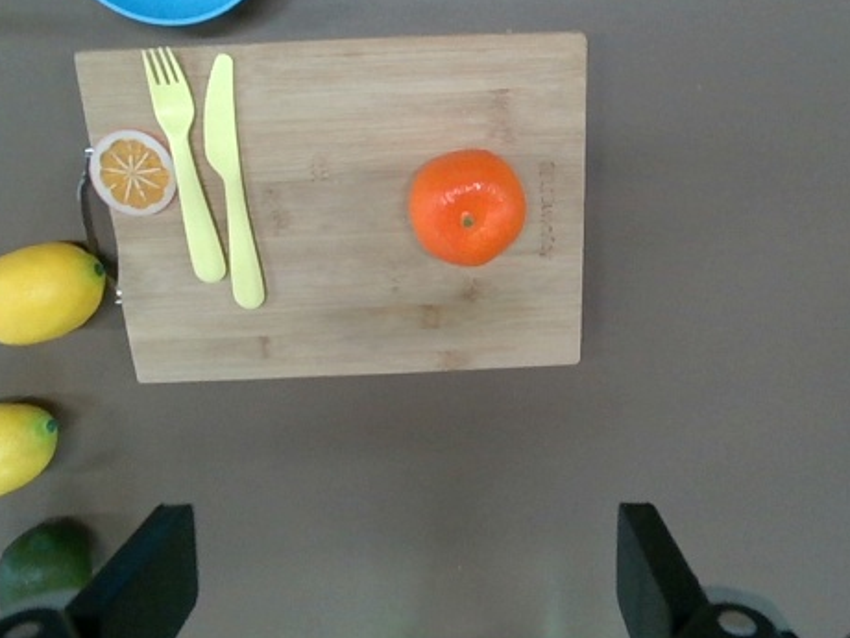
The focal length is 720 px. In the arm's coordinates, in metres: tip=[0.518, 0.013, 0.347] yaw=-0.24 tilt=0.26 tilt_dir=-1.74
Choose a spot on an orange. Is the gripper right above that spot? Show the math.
Orange: at (466, 206)
Spot straight below the gripper: (425, 185)
Error right in the image: about 0.024 m
Error up in the image: about -0.010 m
Image right, in the arm's axes = (cos(yaw), sin(yaw)) = (cos(-0.24), sin(-0.24)) = (0.971, -0.238)
Image up, in the arm's axes = (-sin(yaw), cos(yaw)) = (0.238, 0.971)
Move = error right * image right + error up * image up = 0.024 * (0.971, -0.238) + (-0.010) * (0.238, 0.971) = (0.021, -0.015) m
New position = tip + move = (0.518, 0.013) + (0.021, -0.015) = (0.539, -0.002) m
Distance to move = sqrt(0.021^2 + (-0.015)^2) = 0.026 m
Lined up (within 0.02 m)? 0.026 >= 0.02, so no
